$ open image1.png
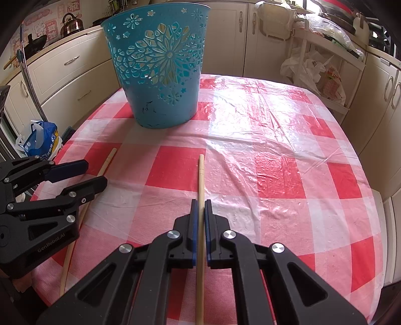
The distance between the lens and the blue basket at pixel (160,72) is 13.5 centimeters.
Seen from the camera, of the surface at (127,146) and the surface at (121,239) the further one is the surface at (127,146).
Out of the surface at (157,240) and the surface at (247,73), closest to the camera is the surface at (157,240).
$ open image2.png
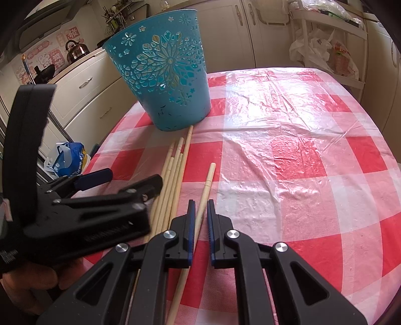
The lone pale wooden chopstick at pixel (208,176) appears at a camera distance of 15.1 centimeters.
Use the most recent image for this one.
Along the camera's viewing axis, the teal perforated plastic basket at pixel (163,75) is 14.8 centimeters out.
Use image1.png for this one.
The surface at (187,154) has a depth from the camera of 17.1 centimeters.
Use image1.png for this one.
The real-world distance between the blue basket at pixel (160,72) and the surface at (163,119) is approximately 6.5 centimeters.
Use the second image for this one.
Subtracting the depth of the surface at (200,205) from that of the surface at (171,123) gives 7.5 centimeters.
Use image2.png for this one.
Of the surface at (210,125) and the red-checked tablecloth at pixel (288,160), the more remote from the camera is the surface at (210,125).
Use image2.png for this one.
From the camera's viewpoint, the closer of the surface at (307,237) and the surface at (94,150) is the surface at (307,237).
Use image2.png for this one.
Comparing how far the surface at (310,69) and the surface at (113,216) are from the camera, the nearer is the surface at (113,216).
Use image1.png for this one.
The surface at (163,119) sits 18.8 centimeters from the camera.
